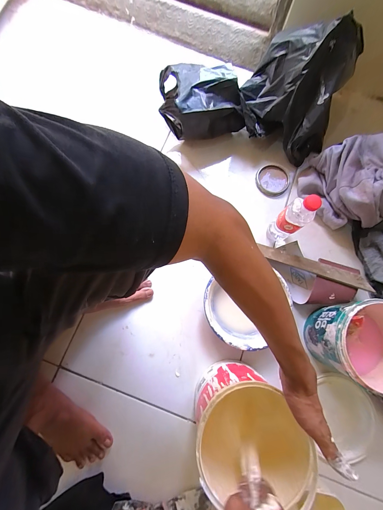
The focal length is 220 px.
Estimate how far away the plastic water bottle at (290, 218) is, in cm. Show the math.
Opposite edges: (268, 239), (319, 196)
Real size ≈ 15.8 cm
Apparent size = √((319 − 268)² + (239 − 196)²) = 67 px
Depth = focal length × real size / apparent size = 220 × 15.8 / 67 = 51.9 cm
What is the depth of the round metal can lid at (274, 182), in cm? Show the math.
Opposite edges: (255, 180), (289, 180)
Real size ≈ 10.2 cm
Apparent size = 289 − 255 = 34 px
Depth = focal length × real size / apparent size = 220 × 10.2 / 34 = 66.0 cm
